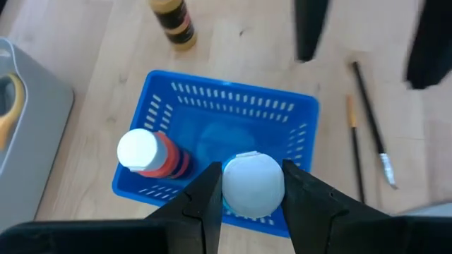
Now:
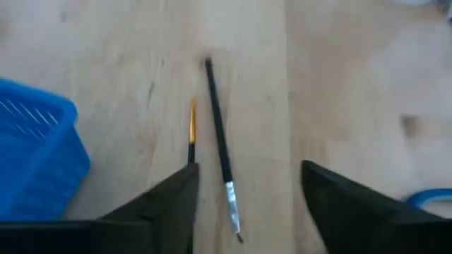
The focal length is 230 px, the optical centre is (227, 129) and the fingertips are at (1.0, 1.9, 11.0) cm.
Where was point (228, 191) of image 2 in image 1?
[382, 158]
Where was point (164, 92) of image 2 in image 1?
[327, 90]
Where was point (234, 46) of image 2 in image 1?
[371, 48]
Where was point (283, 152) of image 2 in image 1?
[418, 132]
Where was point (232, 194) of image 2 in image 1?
[385, 160]
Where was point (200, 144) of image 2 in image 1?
[358, 127]
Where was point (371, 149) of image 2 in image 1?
out of view
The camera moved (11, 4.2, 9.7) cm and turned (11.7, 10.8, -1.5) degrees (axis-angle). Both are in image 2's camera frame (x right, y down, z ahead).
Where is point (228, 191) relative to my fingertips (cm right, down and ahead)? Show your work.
Match in image 1: (382, 158)
Lens distortion: small
Without the rotation = (382, 158) rotated by (-11.7, -10.8, 1.5) degrees = (330, 206)
Shift in x = 330 - 228 = 102 px
Pixels from centre = 330 - 227 = 103 px
Depth = (focal length · move right - pixels from centre · move ahead) / shift = (230 · 11 - 103 · 9.7) / 102 = (2530 - 999.1) / 102 = 1530.9 / 102 = 15.0 cm
Right of the camera = (x - centre x) · depth / focal length = (228 - 227) · 15.0 / 230 = 0.1 cm
Down from the camera = (y - centre y) · depth / focal length = (191 - 129) · 15.0 / 230 = 4.0 cm
Offset = (right, down, depth) - fingertips = (0.1, 4.0, 15.0) - (1.0, 1.9, 11.0) = (-0.9, 2.1, 4.0) cm
Is that point where the fingertips would close? no
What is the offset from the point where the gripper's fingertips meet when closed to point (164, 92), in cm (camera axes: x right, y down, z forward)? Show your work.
Match in image 1: (327, 90)
Lens distortion: small
Without the rotation = (327, 90) rotated by (-11.7, -10.8, 1.5) degrees = (278, 140)
Shift in x = 278 - 164 = 114 px
Pixels from centre = 278 - 227 = 51 px
Depth = (focal length · move right - pixels from centre · move ahead) / shift = (230 · 11 - 51 · 9.7) / 114 = (2530 - 494.7) / 114 = 2035.3 / 114 = 17.9 cm
Right of the camera = (x - centre x) · depth / focal length = (164 - 227) · 17.9 / 230 = -4.9 cm
Down from the camera = (y - centre y) · depth / focal length = (92 - 129) · 17.9 / 230 = -2.9 cm
Offset = (right, down, depth) - fingertips = (-4.9, -2.9, 17.9) - (1.0, 1.9, 11.0) = (-5.9, -4.8, 6.9) cm
Is that point where the fingertips would close? no
